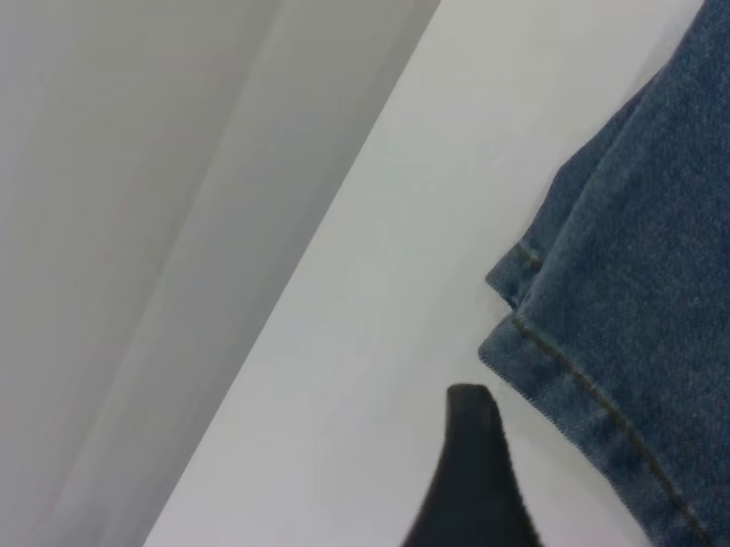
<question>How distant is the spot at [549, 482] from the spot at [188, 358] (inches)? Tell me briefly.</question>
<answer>The spot at [188, 358] and the spot at [549, 482] are 9 in apart.</answer>
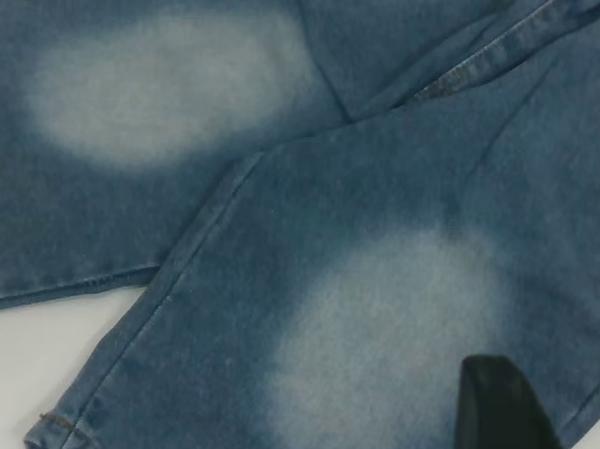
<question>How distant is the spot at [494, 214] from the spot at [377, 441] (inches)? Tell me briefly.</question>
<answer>The spot at [377, 441] and the spot at [494, 214] are 6 in apart.</answer>
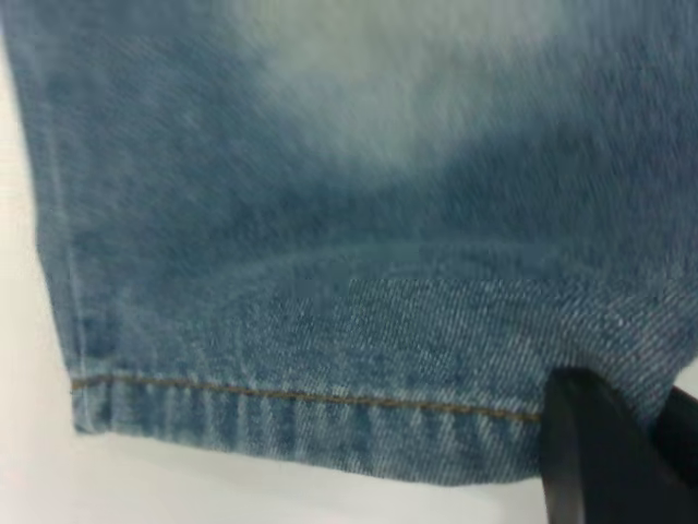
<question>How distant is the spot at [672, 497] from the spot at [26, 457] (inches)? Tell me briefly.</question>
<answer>The spot at [26, 457] and the spot at [672, 497] are 9 in apart.</answer>
